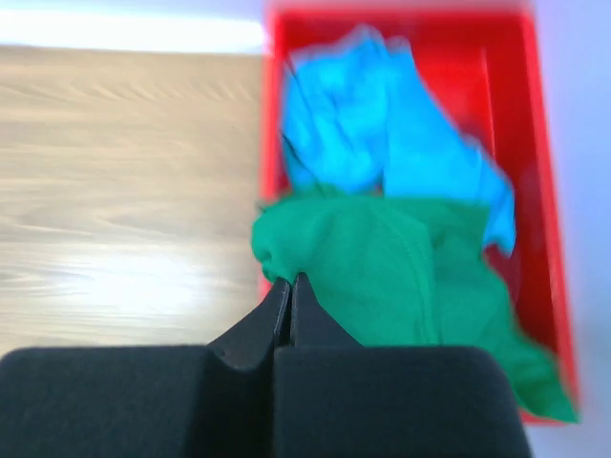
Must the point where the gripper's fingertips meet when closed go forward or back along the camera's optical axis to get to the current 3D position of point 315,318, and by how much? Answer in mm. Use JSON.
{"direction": "back", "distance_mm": 53}

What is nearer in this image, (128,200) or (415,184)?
(415,184)

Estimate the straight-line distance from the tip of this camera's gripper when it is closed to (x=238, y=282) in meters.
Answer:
0.299

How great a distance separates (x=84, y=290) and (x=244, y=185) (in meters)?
0.224

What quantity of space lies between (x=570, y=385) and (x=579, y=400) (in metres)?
0.015

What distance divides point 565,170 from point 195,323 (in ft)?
1.384

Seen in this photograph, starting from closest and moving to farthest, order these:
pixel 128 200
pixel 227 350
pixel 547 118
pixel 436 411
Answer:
1. pixel 436 411
2. pixel 227 350
3. pixel 547 118
4. pixel 128 200

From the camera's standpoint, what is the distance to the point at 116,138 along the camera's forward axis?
0.468 meters

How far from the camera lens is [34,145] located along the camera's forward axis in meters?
0.466

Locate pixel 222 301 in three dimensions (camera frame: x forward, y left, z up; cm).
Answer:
(43.1, 9.8, -8.2)

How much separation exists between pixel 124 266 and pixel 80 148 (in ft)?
0.537

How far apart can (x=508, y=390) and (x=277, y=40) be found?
44.0 cm

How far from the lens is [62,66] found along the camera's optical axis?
48.6cm

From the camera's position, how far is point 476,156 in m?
0.407

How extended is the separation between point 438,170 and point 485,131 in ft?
0.376

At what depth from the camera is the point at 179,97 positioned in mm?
478

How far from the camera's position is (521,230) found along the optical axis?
407mm

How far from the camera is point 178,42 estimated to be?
1.610 ft

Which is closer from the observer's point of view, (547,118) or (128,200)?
(547,118)

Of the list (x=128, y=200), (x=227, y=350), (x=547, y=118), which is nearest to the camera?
(x=227, y=350)

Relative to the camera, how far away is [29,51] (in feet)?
1.609

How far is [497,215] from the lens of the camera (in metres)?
0.395

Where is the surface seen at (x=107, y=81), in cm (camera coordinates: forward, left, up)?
(48.2, 26.1, 19.4)

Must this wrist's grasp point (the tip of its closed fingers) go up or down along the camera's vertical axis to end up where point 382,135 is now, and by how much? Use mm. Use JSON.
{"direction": "up", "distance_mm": 132}

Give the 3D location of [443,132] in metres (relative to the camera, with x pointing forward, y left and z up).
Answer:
(0.427, -0.155, 0.113)

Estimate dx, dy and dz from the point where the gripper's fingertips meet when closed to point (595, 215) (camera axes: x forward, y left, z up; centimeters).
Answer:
(18.0, -26.1, 3.4)

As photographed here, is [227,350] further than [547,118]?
No
